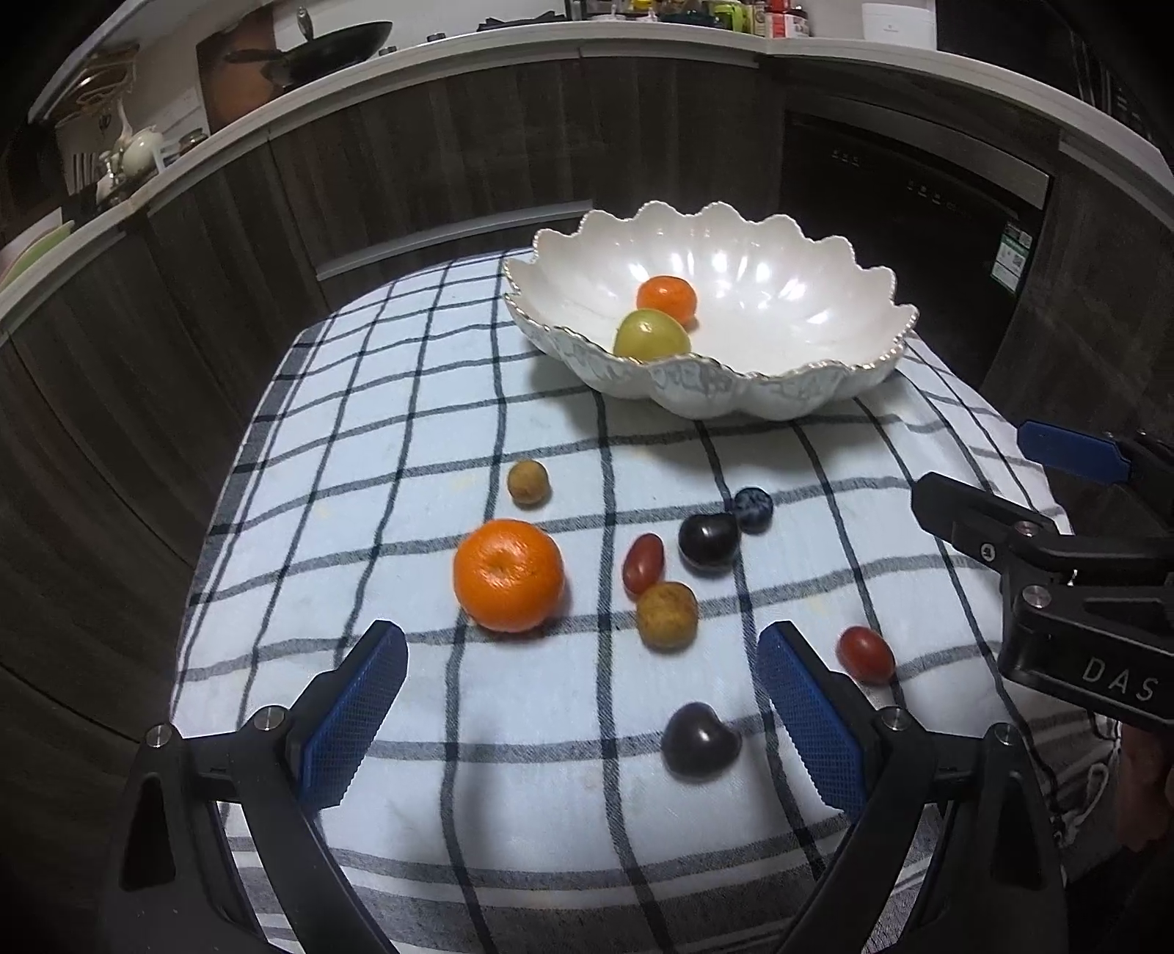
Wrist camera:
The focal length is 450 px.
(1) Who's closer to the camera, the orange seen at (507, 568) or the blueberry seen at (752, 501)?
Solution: The orange is in front.
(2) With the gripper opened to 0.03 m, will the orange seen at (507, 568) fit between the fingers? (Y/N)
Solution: N.
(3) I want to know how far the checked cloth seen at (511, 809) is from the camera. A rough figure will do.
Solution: The depth is 0.14 m.
